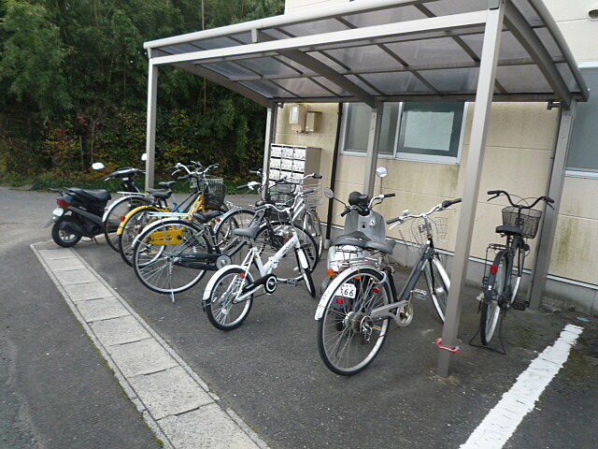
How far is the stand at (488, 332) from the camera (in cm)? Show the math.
Opposite edges: (498, 305), (498, 353)
True span ≈ 35.7 cm
Span in the image = 353 - 305 = 48 px
Focal length ≈ 430 px
Distance from the camera = focal length · true span / span in the image = 430 · 35.7 / 48 = 319.8 cm
